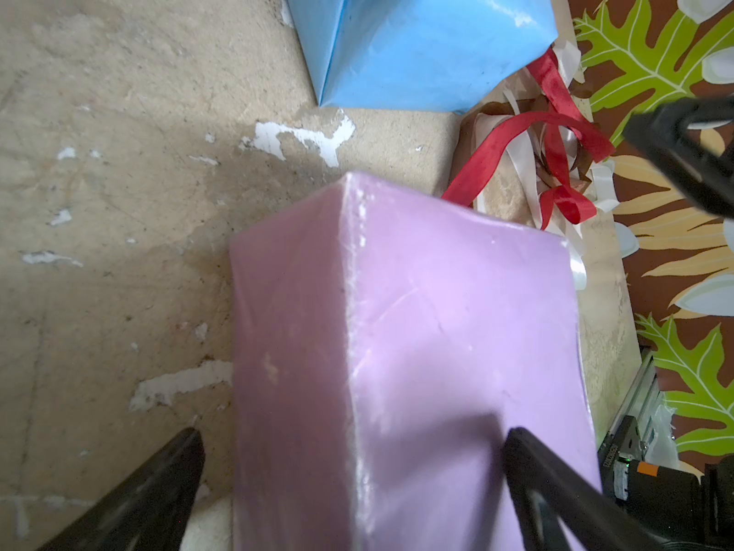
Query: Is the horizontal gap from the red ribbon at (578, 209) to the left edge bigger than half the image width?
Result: yes
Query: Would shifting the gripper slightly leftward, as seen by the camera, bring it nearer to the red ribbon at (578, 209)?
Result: no
